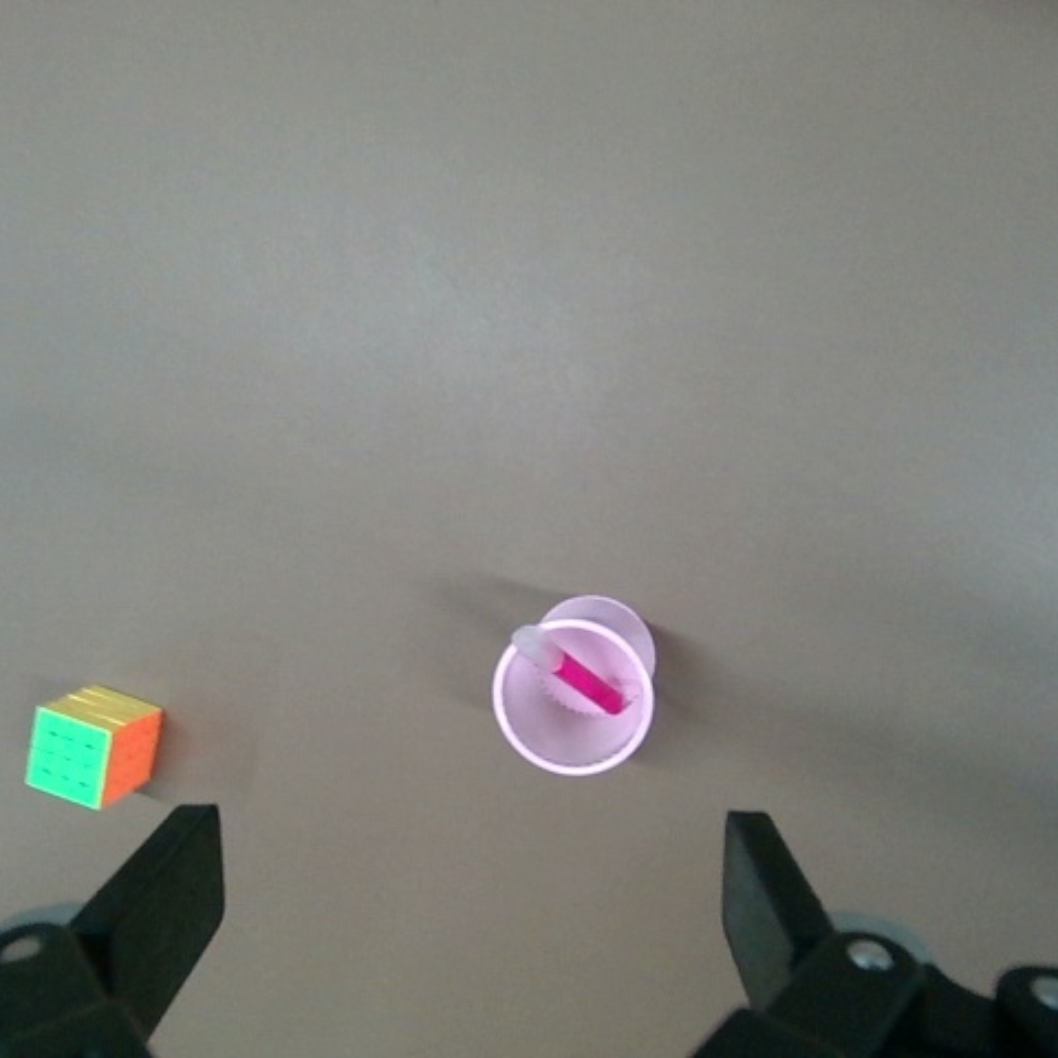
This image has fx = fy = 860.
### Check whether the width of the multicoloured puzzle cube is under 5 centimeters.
Nope

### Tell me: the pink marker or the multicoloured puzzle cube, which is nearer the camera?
The pink marker

